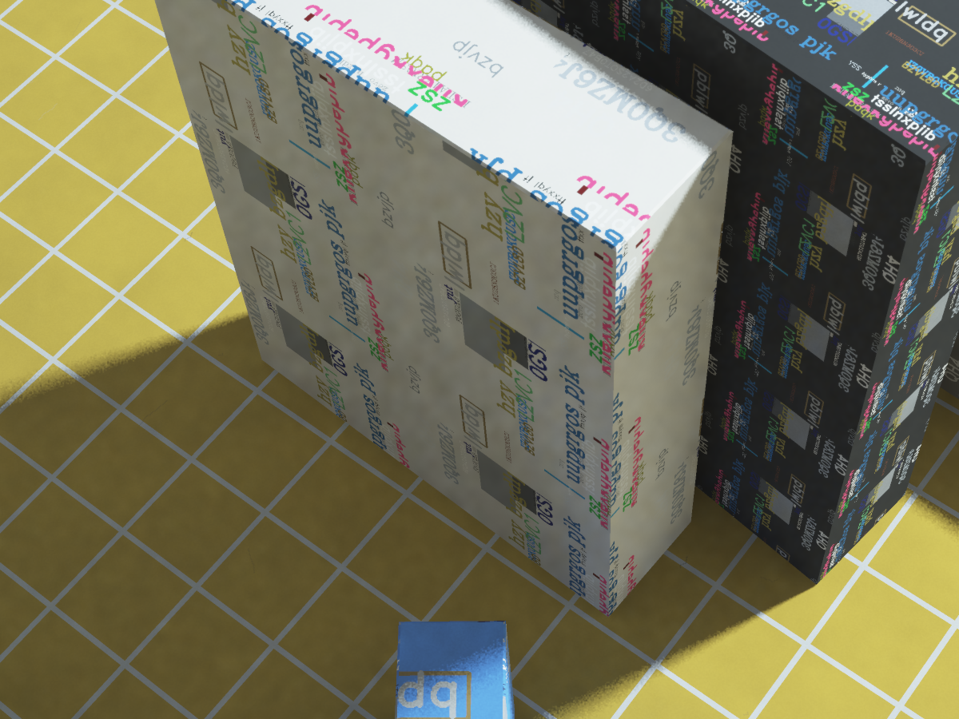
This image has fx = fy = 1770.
Give the depth of the box at (x=473, y=255) relative to the camera. Report lengths in metres. A rough figure will do. Leave out the unit.
0.56
Distance from the spot at (x=237, y=307) to the spot at (x=123, y=508) (metres)? A rough figure will do. Leave out the unit.
0.11
Has the spot at (x=123, y=508) got more than 0.31m of space between it and the camera?
yes
Between the box at (x=473, y=255) and the spot at (x=905, y=225), how far is it (metres)? A rough figure will do. Leave out the unit.
0.14
